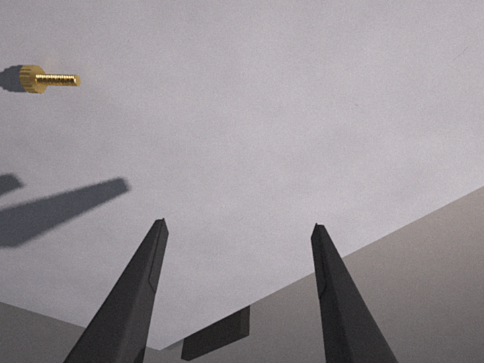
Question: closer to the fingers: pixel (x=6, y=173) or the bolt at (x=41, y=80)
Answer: The bolt at (x=41, y=80).

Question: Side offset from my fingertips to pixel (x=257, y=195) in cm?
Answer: Right by 1.1 cm.

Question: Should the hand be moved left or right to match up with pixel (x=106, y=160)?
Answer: Left.

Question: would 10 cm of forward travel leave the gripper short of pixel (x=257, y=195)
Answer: No.

